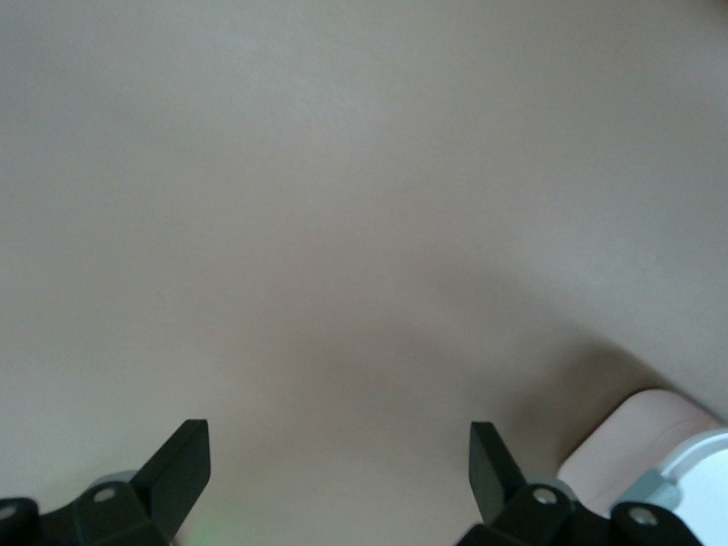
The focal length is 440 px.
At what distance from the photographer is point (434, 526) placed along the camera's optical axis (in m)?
0.606

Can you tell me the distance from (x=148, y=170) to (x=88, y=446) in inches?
15.75

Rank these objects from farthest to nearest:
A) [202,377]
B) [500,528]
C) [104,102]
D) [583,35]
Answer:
[202,377], [104,102], [583,35], [500,528]

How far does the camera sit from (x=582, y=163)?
488 mm

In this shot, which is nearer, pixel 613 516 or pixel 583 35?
pixel 613 516

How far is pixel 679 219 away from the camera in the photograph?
492mm

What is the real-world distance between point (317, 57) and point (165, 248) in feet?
0.948

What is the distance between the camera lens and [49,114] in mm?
521

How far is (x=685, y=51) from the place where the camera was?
0.456 m

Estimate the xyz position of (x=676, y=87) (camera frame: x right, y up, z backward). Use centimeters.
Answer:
(33.0, 19.6, -46.4)

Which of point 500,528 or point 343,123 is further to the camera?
point 343,123

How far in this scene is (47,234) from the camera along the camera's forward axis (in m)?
0.554

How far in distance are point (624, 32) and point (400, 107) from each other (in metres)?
0.242

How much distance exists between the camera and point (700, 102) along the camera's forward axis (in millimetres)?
465

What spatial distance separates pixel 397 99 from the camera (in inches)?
19.22

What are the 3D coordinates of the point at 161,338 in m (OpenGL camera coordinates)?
(-0.263, -0.085, -0.574)

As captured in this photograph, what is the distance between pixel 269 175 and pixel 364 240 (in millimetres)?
134

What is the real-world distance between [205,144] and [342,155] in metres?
0.161

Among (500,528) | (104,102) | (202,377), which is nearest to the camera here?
(500,528)

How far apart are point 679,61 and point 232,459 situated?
71.5cm

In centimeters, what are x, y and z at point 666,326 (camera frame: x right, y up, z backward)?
(36.1, -6.3, -52.0)

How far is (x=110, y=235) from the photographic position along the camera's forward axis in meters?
0.548

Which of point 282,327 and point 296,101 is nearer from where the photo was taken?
point 296,101
